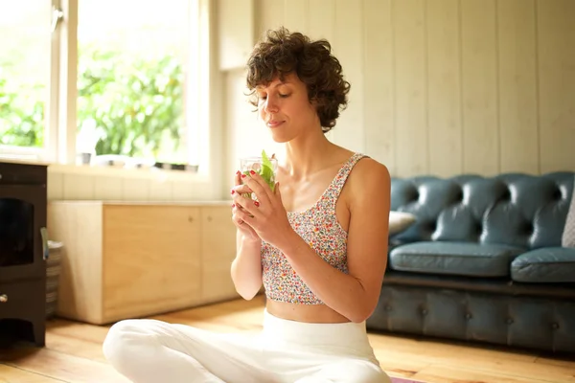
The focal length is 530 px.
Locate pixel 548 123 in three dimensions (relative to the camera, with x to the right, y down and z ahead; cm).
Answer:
(155, -40, 315)

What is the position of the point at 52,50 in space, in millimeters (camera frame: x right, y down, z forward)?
(-1464, -880, 3307)

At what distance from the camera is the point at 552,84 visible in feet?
10.3

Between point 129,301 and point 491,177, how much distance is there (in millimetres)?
2199

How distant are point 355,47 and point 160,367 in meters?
3.14

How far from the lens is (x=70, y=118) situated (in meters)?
3.32

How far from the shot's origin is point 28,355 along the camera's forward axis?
91.5 inches

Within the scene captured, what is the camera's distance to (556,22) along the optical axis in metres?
3.12

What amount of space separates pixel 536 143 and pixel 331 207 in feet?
7.71

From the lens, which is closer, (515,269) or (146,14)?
(515,269)

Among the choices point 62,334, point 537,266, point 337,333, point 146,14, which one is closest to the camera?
point 337,333

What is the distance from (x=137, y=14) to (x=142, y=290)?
209 cm

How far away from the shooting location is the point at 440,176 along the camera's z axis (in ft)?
11.4

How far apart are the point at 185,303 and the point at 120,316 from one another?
0.51m

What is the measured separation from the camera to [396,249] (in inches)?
106

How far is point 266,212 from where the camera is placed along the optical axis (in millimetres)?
1101

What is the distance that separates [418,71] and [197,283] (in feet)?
6.75

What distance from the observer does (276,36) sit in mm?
1411

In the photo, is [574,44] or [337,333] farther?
[574,44]

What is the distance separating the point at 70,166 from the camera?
10.9ft

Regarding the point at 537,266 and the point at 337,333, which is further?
the point at 537,266

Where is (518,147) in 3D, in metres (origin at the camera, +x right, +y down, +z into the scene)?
(1.42, -0.27, 3.25)

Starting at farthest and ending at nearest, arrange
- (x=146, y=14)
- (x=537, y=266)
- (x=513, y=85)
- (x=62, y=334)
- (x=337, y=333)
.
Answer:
1. (x=146, y=14)
2. (x=513, y=85)
3. (x=62, y=334)
4. (x=537, y=266)
5. (x=337, y=333)
